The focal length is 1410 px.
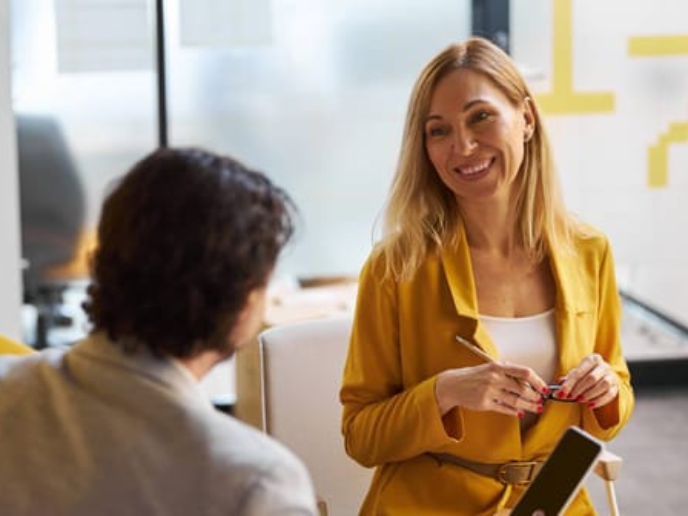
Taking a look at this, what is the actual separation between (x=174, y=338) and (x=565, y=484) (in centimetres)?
52

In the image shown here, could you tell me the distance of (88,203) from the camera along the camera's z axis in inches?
203

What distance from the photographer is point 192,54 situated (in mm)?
5088

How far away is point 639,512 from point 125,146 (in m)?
2.23

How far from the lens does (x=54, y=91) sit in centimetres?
502

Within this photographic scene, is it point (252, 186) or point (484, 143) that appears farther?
point (484, 143)

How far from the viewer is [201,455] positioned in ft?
4.21

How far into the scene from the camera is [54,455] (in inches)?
51.8

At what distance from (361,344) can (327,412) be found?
0.33 metres

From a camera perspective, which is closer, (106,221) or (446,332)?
(106,221)

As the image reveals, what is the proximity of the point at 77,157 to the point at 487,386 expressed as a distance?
125 inches

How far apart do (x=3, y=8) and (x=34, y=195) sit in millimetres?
738

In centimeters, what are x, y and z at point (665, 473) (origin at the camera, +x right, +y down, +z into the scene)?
(104, 70, 466)

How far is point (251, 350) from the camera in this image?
426 centimetres

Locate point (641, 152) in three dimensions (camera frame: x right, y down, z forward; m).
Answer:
(1.15, -0.41, 5.53)

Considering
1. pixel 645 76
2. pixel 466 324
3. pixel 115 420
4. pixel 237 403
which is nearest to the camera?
pixel 115 420

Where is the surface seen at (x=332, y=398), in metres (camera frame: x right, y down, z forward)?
(-0.02, 0.27, 2.69)

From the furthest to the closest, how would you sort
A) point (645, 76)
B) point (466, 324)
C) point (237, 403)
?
point (645, 76) > point (237, 403) > point (466, 324)

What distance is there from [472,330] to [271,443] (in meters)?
1.10

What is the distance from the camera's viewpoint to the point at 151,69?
5.07 meters

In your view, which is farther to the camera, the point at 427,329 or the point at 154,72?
the point at 154,72

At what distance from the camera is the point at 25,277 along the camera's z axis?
5.17m

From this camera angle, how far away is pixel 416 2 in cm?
527
